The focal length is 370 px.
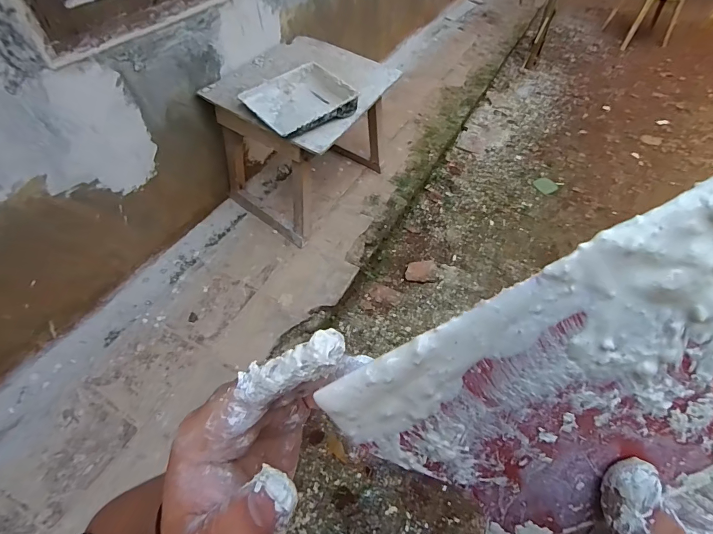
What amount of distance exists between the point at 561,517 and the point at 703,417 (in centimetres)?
5.9

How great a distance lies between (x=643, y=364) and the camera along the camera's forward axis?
104 millimetres

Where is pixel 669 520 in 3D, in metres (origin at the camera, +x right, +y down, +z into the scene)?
(0.100, 0.081, 0.113)

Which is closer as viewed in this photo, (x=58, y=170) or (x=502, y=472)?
(x=502, y=472)

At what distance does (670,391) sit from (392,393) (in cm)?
8.4

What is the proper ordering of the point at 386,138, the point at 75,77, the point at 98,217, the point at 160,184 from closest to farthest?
1. the point at 75,77
2. the point at 98,217
3. the point at 160,184
4. the point at 386,138

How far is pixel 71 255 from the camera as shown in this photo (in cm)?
126.3

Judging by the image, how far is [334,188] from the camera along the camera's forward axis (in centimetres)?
195.3

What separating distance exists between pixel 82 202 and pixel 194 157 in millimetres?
428

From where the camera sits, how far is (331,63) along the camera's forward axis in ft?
5.27

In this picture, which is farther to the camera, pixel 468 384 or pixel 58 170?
pixel 58 170

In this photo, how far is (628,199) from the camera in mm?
2177

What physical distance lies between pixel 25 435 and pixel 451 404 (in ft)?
5.19

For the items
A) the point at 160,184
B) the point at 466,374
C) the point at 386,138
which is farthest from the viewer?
the point at 386,138

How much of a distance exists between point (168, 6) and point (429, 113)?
63.42 inches

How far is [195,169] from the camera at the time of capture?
5.062 feet

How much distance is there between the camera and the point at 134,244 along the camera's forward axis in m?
1.44

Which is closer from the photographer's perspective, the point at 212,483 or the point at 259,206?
the point at 212,483

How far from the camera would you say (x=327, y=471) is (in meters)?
1.27

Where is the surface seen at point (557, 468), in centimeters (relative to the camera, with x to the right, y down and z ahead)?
(6.8, 6.8, 12.2)

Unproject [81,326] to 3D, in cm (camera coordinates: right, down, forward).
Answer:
(-97.5, 21.5, 139.4)

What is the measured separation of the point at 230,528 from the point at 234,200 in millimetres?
1784

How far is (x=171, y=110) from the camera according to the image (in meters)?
1.35
